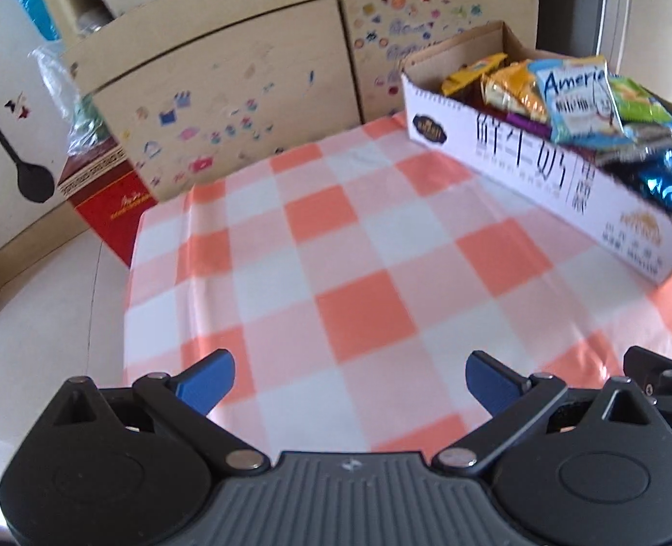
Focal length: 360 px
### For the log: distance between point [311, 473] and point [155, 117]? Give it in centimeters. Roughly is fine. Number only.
37

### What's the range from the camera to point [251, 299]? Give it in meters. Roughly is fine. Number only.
0.26

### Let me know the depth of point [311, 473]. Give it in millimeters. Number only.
58

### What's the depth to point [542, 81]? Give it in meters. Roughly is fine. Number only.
0.21

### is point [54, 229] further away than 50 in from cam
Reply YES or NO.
NO

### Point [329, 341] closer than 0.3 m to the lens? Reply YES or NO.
YES

